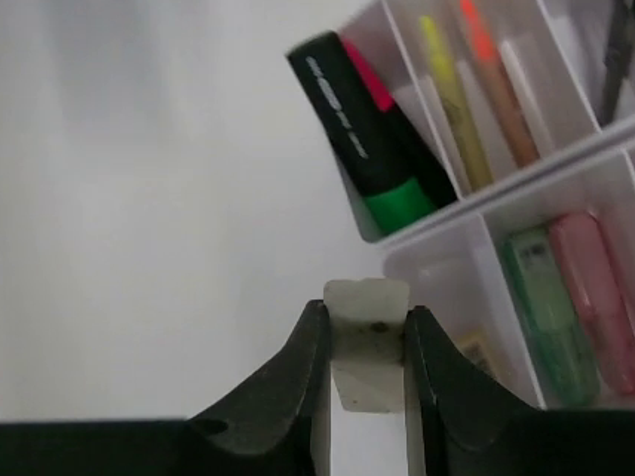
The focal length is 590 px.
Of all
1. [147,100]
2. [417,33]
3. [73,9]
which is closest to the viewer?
[417,33]

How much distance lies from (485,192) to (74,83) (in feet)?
1.014

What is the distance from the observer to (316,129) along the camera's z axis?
1.108ft

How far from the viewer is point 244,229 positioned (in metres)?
0.347

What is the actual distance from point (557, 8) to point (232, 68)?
0.191 meters

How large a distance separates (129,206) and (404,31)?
0.218 meters

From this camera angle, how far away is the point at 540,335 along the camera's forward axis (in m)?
0.265

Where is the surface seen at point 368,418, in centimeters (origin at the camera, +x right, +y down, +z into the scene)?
(2.7, 9.6, 30.8)

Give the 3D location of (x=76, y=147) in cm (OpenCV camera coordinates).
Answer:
(-15.6, -5.9, 39.7)

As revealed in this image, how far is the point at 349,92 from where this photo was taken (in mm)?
241

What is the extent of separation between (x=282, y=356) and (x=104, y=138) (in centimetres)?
32.1

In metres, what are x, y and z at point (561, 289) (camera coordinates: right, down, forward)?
(0.115, 0.024, 0.264)

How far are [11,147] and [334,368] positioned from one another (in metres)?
0.351

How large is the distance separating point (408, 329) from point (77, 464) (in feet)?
0.340

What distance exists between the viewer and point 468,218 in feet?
0.698

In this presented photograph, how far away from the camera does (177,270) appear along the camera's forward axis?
0.359m

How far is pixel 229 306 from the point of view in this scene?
0.345 metres

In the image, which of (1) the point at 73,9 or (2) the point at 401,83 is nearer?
(2) the point at 401,83

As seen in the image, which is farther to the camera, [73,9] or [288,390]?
[73,9]

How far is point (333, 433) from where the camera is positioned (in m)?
0.314

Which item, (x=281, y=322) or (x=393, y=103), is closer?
(x=393, y=103)

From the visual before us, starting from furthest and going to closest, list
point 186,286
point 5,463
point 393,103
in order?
1. point 186,286
2. point 393,103
3. point 5,463

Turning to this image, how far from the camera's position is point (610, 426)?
0.033 metres
